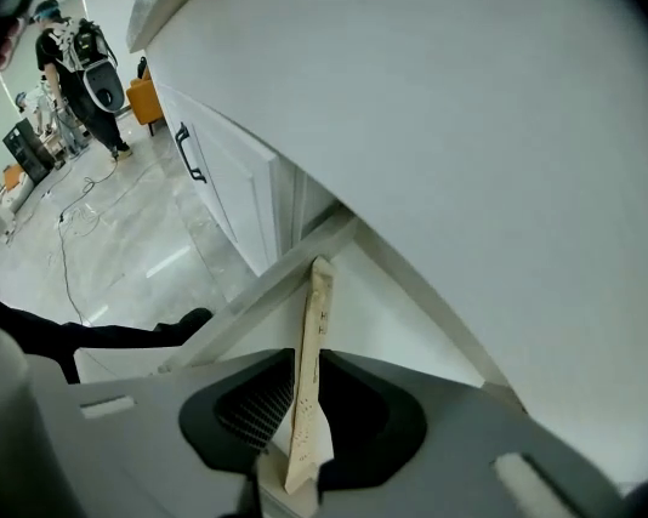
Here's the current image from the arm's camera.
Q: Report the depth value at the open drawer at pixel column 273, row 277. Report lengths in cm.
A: 13.0 cm
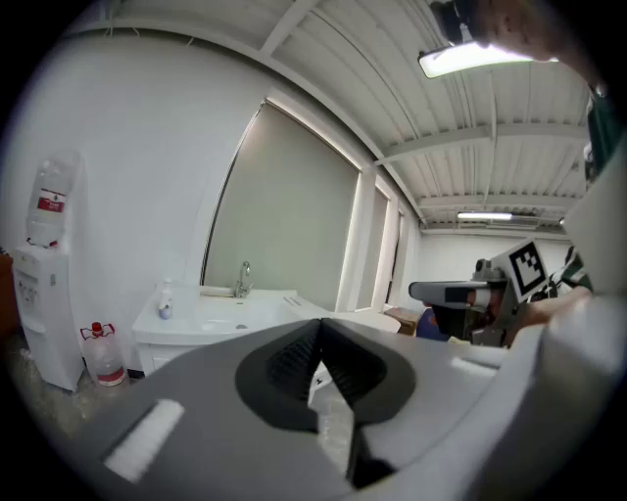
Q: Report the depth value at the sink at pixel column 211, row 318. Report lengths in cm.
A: 70.7 cm
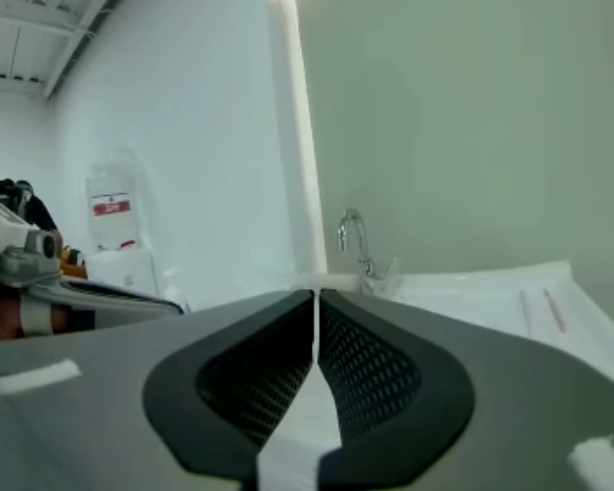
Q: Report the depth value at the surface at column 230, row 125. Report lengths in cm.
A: 86.6 cm
